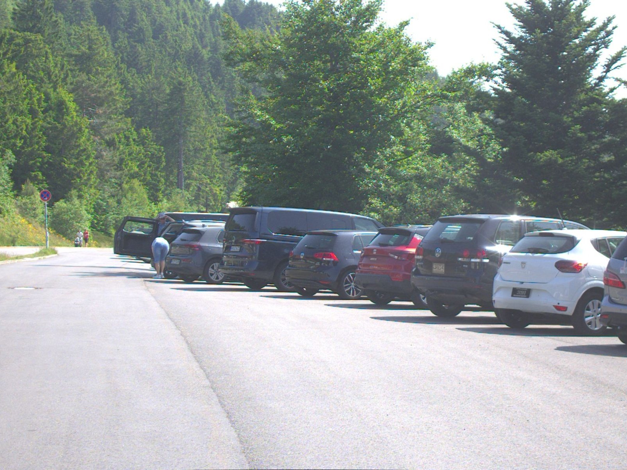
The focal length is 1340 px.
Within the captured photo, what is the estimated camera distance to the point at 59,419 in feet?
32.0

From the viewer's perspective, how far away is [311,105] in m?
41.5

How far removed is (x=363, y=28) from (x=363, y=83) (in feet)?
5.77

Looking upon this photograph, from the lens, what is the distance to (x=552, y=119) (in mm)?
33826

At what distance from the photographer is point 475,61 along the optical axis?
4139 cm

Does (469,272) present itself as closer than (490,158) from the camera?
Yes

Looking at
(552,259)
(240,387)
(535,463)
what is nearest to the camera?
(535,463)

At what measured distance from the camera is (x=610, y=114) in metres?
32.7

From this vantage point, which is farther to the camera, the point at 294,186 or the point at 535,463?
the point at 294,186

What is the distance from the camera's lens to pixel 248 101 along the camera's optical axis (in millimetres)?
51265

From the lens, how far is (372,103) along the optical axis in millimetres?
39838

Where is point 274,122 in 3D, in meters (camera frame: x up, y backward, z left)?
(4.22, -50.62, 1.49)

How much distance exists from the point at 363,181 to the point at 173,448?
32278 mm

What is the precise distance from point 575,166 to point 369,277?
333 inches

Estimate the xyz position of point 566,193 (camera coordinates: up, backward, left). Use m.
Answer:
(0.99, -32.25, -6.05)

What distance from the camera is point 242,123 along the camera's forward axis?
51189mm

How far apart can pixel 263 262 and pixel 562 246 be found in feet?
38.0

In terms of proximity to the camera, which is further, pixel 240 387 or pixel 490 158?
pixel 490 158

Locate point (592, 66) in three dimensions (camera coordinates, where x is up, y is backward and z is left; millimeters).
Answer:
(4048, -32529, -6732)

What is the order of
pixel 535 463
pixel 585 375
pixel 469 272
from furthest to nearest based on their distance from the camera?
pixel 469 272
pixel 585 375
pixel 535 463

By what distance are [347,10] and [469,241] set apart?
2128 centimetres

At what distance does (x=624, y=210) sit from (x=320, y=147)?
12.1 meters

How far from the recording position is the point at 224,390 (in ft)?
37.6
